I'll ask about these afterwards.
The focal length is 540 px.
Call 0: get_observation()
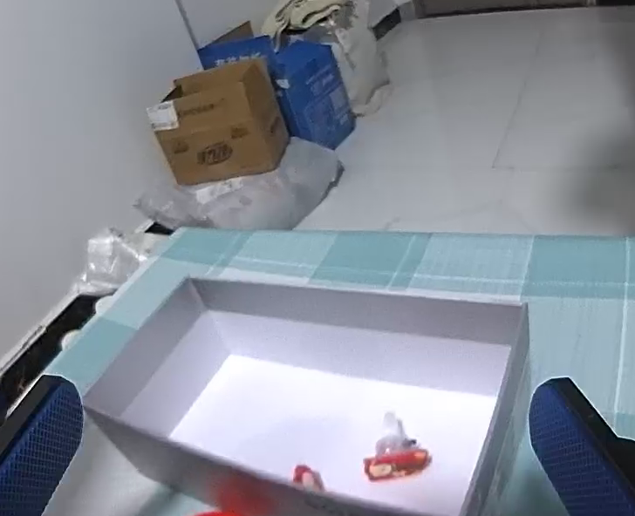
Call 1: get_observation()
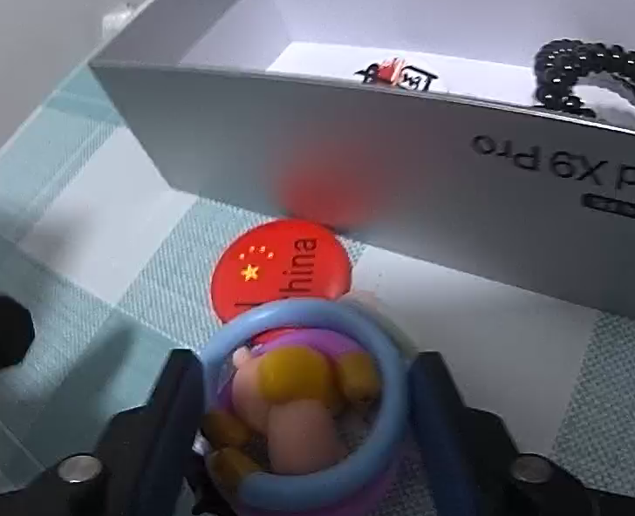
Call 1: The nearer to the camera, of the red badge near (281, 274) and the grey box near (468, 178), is the grey box.
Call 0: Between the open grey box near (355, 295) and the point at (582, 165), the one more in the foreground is the open grey box near (355, 295).
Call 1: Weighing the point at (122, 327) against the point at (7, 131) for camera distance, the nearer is the point at (122, 327).
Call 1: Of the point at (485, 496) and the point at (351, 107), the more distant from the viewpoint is the point at (351, 107).
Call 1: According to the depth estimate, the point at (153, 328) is 16.5 cm from the camera.
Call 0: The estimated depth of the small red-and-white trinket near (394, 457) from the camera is 21.2 cm.
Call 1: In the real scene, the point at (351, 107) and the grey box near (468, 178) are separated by 3.0 cm, point to point.
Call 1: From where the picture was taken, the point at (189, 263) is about 17.7 cm away.
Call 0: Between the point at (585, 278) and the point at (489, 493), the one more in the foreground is the point at (489, 493).
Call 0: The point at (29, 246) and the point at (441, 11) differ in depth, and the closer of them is the point at (29, 246).
